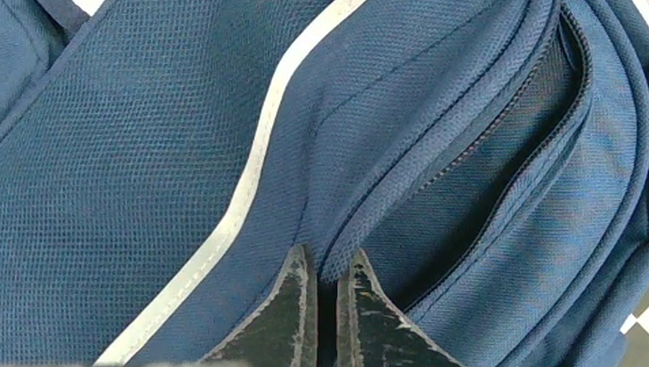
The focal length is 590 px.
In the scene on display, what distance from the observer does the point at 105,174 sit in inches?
8.21

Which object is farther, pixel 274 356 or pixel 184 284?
pixel 184 284

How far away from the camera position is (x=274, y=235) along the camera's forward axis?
0.536 feet

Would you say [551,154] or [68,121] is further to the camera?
[68,121]

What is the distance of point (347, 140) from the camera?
14.7 cm

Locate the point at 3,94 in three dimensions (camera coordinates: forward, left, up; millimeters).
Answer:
(220, 119, 33)

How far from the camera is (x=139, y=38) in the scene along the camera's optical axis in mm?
204

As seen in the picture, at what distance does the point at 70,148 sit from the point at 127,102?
0.088ft

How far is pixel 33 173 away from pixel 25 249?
2.7cm

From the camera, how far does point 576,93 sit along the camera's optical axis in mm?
179

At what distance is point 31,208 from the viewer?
0.21 m

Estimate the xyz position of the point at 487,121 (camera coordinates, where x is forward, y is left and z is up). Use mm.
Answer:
(137, -38, 14)

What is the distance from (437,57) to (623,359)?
259 mm

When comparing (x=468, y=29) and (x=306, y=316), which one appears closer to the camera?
(x=306, y=316)

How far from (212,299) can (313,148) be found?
5.6 centimetres

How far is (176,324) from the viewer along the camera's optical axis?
0.18m

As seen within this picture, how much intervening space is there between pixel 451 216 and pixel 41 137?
146 millimetres

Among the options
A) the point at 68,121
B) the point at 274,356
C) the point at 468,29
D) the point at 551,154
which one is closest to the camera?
the point at 274,356

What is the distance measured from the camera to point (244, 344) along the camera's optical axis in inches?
3.39

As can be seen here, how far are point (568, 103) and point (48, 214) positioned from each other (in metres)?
0.18

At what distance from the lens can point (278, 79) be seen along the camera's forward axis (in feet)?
0.54

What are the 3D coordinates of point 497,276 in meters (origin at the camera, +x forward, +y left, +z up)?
(0.195, -0.058, -0.031)

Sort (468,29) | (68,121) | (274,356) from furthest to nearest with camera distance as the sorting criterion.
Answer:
1. (68,121)
2. (468,29)
3. (274,356)
